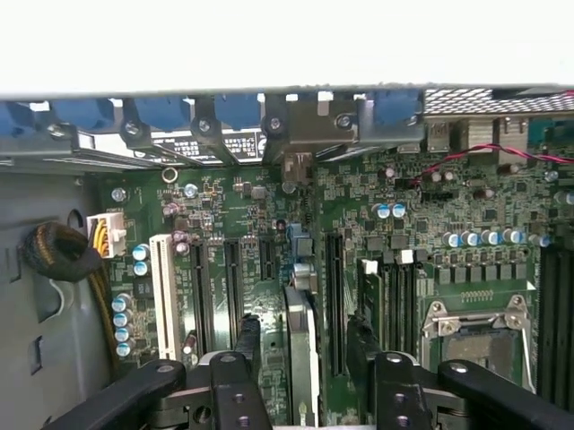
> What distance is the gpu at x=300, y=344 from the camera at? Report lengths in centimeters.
15.1 cm.
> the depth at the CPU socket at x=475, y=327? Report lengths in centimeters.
23.0 cm.
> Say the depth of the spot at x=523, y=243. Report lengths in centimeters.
22.9 cm.
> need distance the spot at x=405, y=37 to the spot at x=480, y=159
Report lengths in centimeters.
17.3 cm.
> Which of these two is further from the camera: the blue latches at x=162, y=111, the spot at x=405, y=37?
The blue latches at x=162, y=111.
